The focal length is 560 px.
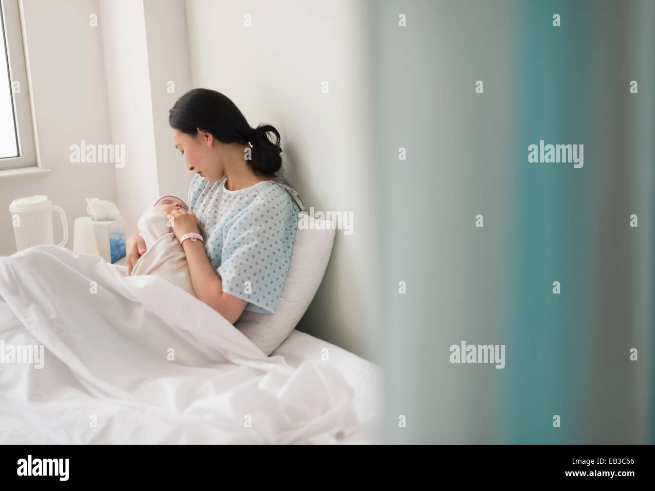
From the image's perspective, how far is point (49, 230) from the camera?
77.4 inches

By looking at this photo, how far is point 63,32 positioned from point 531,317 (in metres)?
2.33

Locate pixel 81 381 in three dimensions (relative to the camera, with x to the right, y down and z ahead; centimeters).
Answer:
(-48, 27, 110)

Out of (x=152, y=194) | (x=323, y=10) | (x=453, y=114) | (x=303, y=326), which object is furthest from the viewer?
(x=152, y=194)

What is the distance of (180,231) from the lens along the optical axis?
1.41m

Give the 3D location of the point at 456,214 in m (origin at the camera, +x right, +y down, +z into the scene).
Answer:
(0.09, -0.02, 0.40)

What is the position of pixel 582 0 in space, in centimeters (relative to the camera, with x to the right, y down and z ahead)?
(17, -17, 38)

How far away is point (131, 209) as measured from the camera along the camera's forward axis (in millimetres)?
2300

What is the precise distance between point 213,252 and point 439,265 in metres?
1.05

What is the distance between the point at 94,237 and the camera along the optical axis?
1926 millimetres

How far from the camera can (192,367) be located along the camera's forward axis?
1197 millimetres

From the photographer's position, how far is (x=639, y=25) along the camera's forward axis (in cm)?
39

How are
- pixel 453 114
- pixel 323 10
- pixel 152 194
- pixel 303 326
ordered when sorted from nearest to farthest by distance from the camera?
1. pixel 453 114
2. pixel 323 10
3. pixel 303 326
4. pixel 152 194

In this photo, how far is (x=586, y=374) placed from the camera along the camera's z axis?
0.43 meters

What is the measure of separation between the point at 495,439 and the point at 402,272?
0.49 ft

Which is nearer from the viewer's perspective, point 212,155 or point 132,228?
point 212,155

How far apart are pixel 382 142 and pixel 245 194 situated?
1044 mm

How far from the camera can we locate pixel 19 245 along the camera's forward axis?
195 centimetres

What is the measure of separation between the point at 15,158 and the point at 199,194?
44.4 inches

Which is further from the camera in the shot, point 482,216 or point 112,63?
point 112,63

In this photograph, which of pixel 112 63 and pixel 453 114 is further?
pixel 112 63

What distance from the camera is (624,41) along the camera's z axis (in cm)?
39

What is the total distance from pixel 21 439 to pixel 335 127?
865mm
